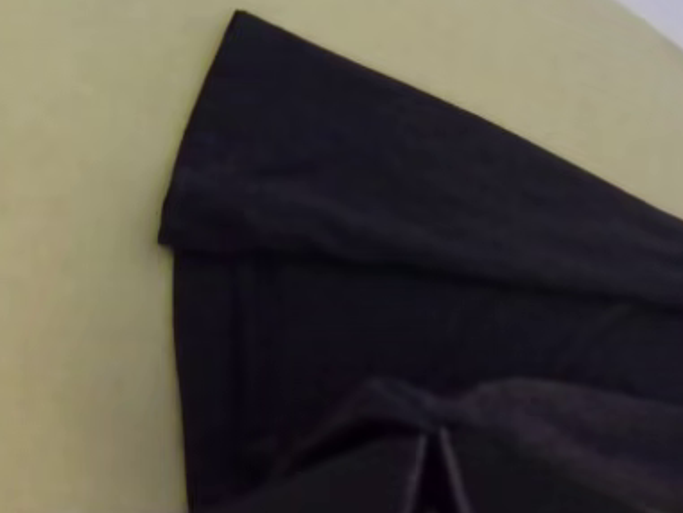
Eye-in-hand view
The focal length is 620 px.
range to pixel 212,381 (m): 0.269
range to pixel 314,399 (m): 0.288
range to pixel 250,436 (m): 0.270
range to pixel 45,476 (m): 0.230
